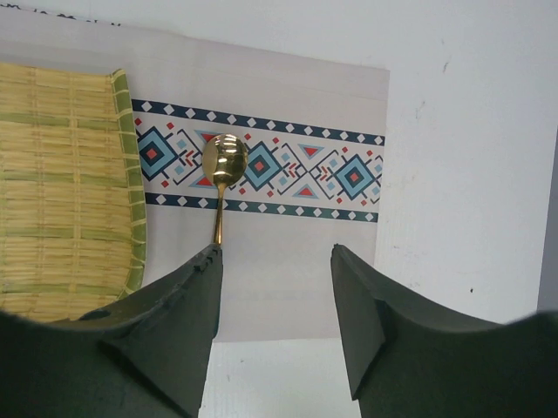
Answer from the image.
Measure how far the surface at (x=250, y=357) and the surface at (x=283, y=54) are from each other. [mm]
The real-world distance between the surface at (x=250, y=357) and the surface at (x=283, y=54) is approximately 293 mm.
Need depth of the surface at (x=283, y=54) from the camera. [mm]
The camera is separated from the surface at (x=283, y=54) by 316 mm.
Compute the depth of the surface at (x=250, y=357) in camera coordinates. [mm]
The camera is separated from the surface at (x=250, y=357) by 332 mm.
Does the surface at (x=119, y=256) or the surface at (x=337, y=331) sit farther from the camera?
Of the surface at (x=119, y=256) and the surface at (x=337, y=331), the more remote from the camera is the surface at (x=337, y=331).
